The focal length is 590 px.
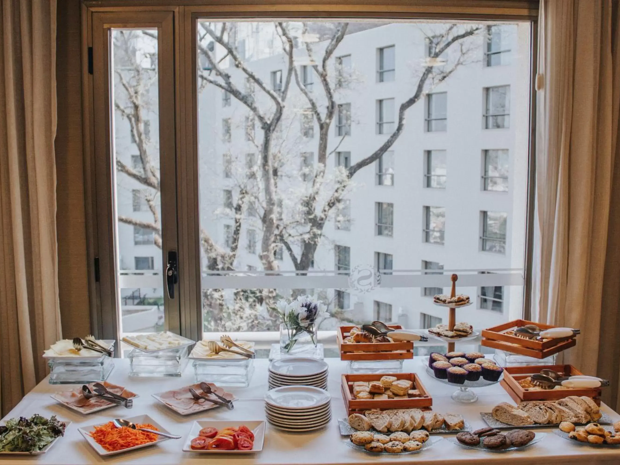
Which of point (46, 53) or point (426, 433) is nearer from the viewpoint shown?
point (426, 433)

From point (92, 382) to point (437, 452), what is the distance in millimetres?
1283

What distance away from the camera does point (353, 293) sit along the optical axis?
2651mm

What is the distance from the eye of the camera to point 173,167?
252cm

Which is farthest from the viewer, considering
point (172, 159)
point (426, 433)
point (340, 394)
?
point (172, 159)

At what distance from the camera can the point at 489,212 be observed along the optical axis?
8.59 feet

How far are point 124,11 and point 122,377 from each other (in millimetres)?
1505

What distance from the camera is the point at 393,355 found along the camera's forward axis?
213 cm

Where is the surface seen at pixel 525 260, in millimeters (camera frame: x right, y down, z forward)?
(974, 127, 2633)

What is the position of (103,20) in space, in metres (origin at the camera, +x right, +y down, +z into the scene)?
(-0.87, -0.89, 2.47)

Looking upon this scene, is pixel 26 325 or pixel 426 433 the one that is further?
pixel 26 325

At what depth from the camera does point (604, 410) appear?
195 centimetres

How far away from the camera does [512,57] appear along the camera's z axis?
2.57m

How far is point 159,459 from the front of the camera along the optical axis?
167 centimetres

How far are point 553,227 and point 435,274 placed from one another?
538 mm

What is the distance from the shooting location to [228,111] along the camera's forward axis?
2557 millimetres

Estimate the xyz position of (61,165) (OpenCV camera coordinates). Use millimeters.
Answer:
(-1063, -288, 2514)

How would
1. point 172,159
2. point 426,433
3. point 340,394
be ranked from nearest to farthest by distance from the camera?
1. point 426,433
2. point 340,394
3. point 172,159

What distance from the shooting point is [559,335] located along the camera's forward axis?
82.2 inches

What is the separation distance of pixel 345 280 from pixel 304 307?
41 cm

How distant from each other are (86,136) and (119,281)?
2.10 feet

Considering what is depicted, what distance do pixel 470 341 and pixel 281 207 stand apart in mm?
1011

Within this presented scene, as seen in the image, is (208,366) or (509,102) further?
(509,102)
